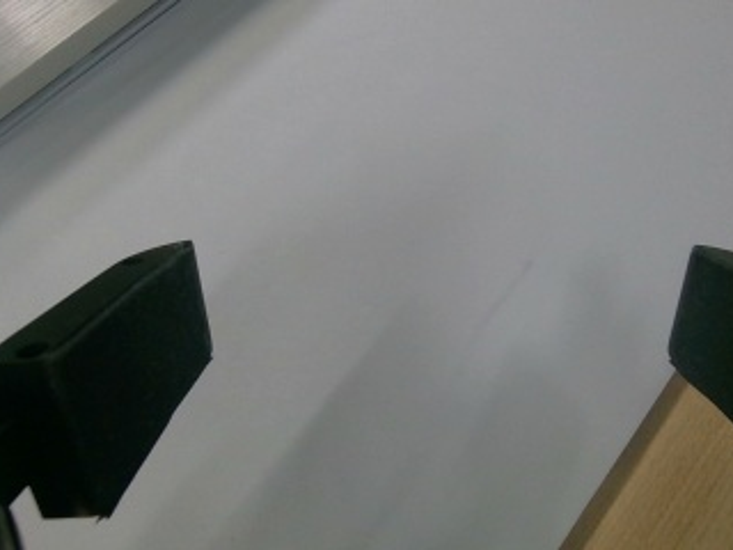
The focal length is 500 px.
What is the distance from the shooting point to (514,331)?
12.9 centimetres

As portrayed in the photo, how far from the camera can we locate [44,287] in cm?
17.2

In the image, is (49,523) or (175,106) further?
(175,106)

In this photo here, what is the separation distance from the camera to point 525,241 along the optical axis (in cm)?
14.1

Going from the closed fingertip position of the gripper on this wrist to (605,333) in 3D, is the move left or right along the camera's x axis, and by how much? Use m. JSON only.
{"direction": "right", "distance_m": 0.043}

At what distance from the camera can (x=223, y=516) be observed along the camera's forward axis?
0.406 ft

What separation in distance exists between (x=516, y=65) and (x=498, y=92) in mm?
15

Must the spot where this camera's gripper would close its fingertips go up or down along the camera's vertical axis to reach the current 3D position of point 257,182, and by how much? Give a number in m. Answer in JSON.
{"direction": "up", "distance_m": 0.034}

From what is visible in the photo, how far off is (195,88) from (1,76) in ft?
0.25

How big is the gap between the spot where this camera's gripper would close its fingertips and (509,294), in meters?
0.03

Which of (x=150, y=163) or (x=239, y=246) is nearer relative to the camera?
(x=239, y=246)

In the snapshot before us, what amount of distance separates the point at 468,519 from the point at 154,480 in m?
0.08

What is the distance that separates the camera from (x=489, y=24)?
18.7 centimetres

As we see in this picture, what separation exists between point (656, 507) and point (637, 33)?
15.6 cm

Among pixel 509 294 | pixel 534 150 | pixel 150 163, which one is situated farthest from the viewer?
pixel 150 163

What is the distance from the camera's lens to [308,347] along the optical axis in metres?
0.14

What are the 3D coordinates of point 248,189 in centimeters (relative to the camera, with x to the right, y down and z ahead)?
(-4.0, -2.9, 17.3)

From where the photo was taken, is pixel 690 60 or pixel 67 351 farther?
pixel 690 60

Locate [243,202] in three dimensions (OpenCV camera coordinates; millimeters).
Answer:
(-41, -24, 171)

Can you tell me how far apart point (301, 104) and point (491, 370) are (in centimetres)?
12.2

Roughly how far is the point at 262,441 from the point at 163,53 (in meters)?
0.18

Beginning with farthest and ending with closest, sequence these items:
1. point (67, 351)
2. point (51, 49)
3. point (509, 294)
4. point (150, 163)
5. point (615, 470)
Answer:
point (51, 49), point (150, 163), point (509, 294), point (615, 470), point (67, 351)

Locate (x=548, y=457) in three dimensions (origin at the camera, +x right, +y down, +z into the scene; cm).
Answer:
(4.3, 4.3, 11.3)

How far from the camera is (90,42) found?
0.713 feet

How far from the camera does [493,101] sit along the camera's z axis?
0.17m

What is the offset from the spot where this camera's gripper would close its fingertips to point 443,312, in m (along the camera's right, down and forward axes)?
(0.003, 0.008, 0.026)

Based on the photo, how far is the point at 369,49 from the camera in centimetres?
19.5
